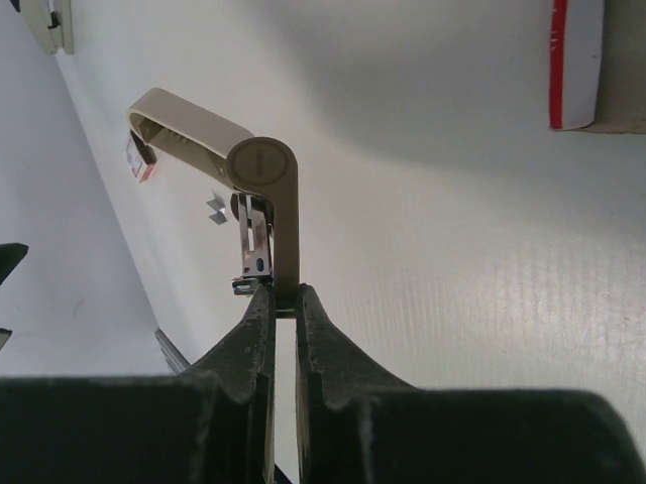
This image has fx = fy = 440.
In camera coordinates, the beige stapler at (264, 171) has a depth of 150 millimeters.
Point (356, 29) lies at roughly 150 millimeters from the camera.
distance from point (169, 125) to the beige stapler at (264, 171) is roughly 46 millimeters
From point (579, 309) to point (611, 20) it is 74 millimeters.
